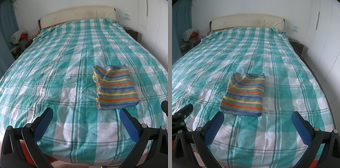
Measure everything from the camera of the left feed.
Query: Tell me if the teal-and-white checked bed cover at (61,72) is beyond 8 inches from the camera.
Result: yes
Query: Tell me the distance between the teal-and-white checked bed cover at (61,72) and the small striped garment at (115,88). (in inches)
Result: 12.5 inches
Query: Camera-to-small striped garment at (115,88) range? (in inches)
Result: 12.8 inches
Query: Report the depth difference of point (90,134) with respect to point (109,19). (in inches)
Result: -32.4 inches
